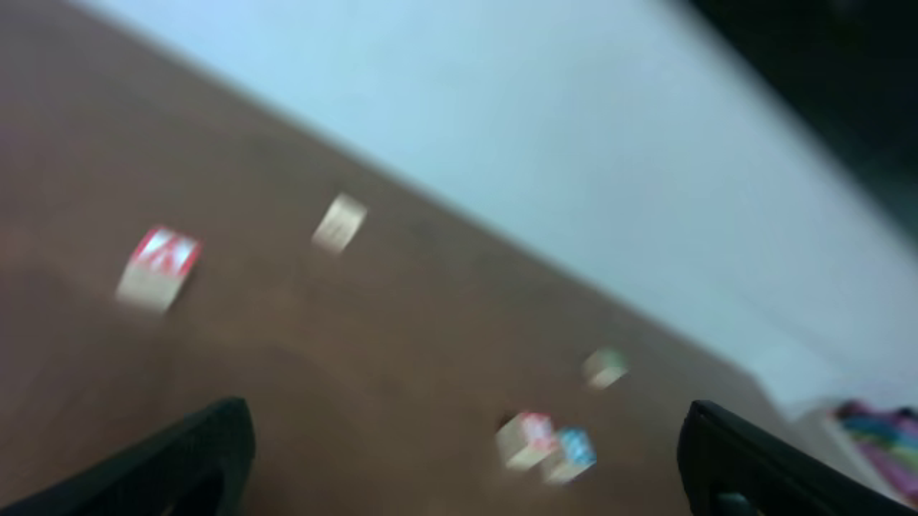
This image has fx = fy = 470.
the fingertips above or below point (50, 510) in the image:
Above.
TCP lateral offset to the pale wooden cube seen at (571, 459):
3.6 inches right.
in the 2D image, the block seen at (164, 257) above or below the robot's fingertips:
Above.
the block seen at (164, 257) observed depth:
10.9 inches.
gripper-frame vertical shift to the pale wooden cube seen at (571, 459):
9.7 inches down.
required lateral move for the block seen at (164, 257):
Left.
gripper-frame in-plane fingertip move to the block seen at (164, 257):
7.0 inches left, then 1.9 inches down.
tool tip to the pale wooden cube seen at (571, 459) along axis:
7.9 inches.
